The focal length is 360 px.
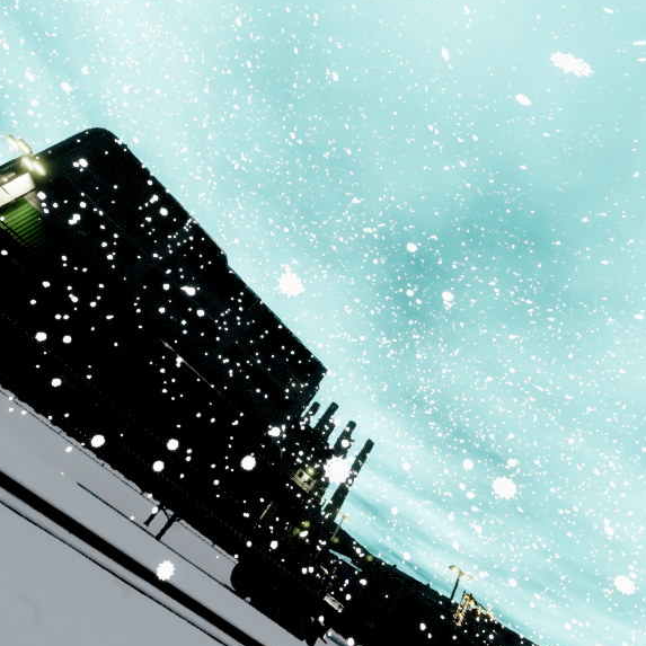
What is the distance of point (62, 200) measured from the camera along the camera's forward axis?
79.1ft

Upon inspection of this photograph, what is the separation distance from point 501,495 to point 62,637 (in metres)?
4.77

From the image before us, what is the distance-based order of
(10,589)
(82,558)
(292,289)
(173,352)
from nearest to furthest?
1. (292,289)
2. (10,589)
3. (82,558)
4. (173,352)

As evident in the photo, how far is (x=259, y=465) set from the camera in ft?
75.4

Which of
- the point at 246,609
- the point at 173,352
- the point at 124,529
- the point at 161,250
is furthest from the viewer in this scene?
the point at 161,250

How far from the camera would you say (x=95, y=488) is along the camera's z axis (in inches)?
484

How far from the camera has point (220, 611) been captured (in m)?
7.56

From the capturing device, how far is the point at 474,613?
37339 mm

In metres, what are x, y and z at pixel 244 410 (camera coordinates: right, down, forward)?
(-6.21, 6.94, 28.23)

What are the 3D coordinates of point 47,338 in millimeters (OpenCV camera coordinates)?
(-13938, 827, 18312)

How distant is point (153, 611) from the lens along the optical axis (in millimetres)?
6100

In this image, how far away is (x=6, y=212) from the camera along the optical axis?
883 inches

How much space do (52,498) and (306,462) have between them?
4428 cm

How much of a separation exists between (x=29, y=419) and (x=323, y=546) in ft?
111

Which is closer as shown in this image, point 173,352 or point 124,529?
point 124,529

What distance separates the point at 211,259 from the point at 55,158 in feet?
38.1

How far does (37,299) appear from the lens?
60.3 feet

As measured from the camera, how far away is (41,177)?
23520 millimetres

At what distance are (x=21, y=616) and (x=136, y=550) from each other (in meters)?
4.15

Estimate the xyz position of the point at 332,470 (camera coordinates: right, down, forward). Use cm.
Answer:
(3, 57, 139)

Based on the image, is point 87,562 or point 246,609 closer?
point 87,562

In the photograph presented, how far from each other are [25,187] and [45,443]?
18.9 metres

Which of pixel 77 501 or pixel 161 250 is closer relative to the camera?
pixel 77 501
